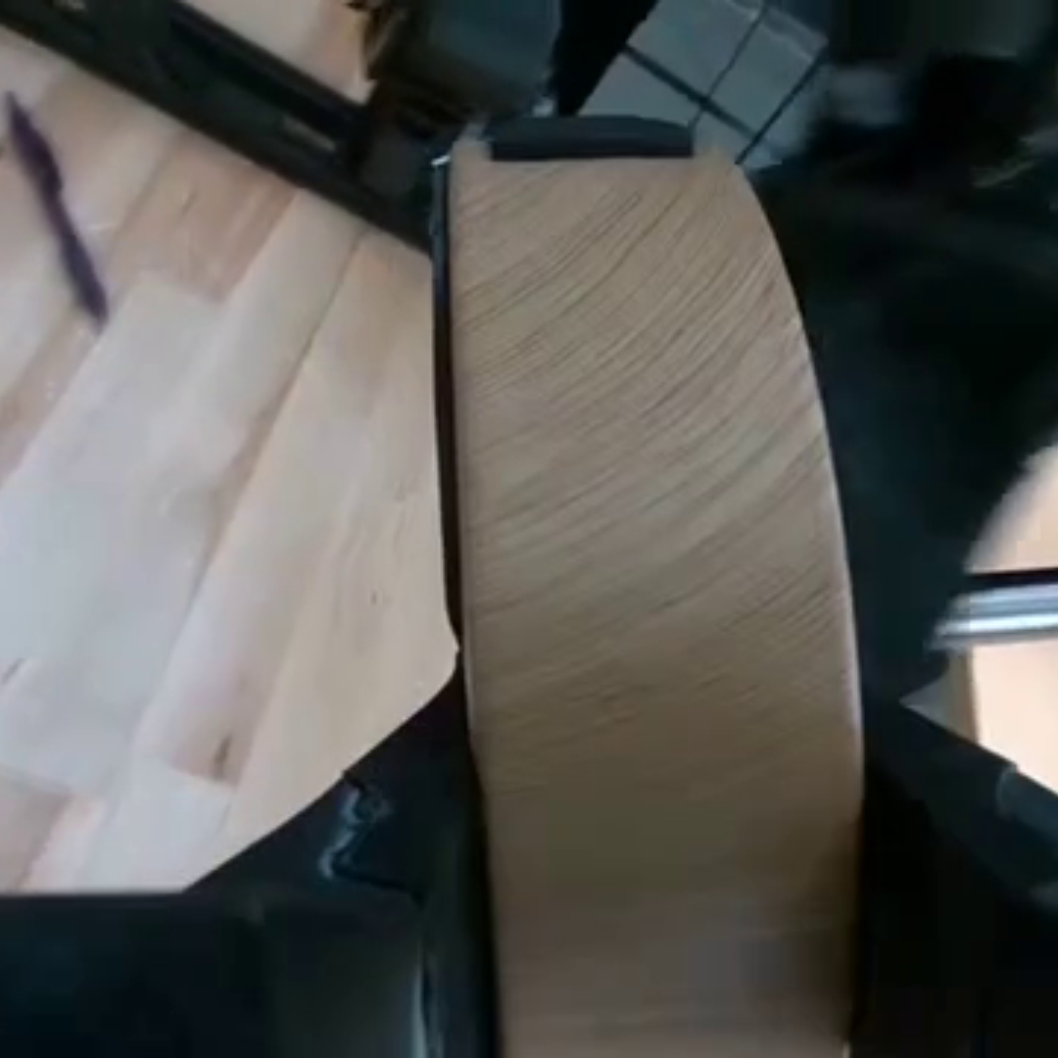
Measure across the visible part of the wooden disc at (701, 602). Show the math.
True size ~ 3.2 cm
Opposite edges: (461, 610), (852, 597)
Apparent size = sqrt((852 - 461)**2 + (610 - 597)**2) = 391 px
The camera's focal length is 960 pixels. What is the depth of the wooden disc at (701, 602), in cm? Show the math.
Distance from the camera = focal length * true size / apparent size = 960 * 3.2 / 391 = 7.9 cm
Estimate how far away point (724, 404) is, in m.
0.08
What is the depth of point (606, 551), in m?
0.08
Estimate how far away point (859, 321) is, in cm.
12.7
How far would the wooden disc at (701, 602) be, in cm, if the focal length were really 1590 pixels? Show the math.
Distance from the camera = focal length * true size / apparent size = 1590 * 3.2 / 391 = 13.0 cm
